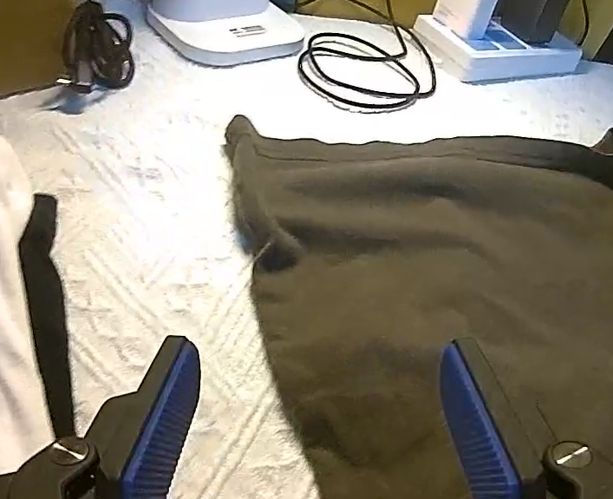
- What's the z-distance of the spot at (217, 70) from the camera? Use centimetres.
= 32.9
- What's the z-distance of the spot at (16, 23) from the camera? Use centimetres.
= 23.3
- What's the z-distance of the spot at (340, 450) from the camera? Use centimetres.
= 17.7
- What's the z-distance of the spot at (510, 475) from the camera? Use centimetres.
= 7.4
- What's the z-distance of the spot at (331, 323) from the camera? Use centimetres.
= 20.4
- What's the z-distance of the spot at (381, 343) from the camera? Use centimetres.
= 19.7
